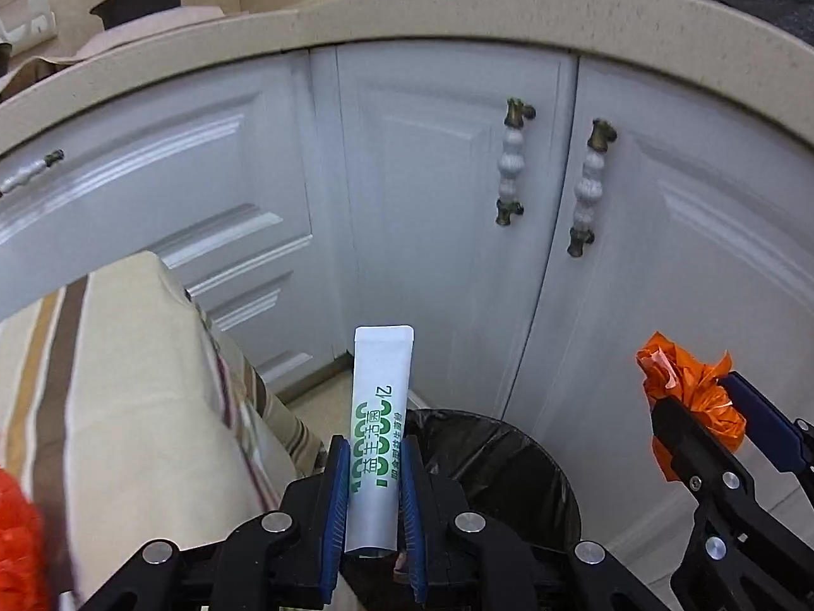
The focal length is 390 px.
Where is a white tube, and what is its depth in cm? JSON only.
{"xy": [383, 350], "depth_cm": 14.5}
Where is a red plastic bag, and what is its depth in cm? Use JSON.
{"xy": [674, 373], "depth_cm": 11.8}
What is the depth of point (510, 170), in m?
0.284
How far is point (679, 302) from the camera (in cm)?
24.1
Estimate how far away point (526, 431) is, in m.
0.486
